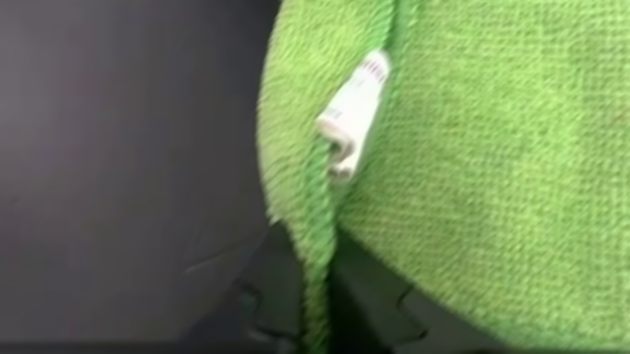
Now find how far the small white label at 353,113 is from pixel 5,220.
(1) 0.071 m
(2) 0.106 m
2
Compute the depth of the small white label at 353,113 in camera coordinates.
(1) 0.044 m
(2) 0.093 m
2
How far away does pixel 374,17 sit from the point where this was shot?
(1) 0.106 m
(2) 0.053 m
1
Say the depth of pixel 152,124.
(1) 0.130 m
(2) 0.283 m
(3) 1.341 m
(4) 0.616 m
1
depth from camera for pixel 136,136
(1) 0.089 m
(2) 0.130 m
2
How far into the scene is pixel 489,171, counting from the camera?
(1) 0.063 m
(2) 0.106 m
2
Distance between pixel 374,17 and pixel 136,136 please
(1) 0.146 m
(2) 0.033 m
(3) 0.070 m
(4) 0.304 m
3
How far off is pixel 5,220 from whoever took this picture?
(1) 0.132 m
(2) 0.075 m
1
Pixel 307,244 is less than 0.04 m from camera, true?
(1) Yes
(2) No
2
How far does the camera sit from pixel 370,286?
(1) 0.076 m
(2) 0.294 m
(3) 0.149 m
1
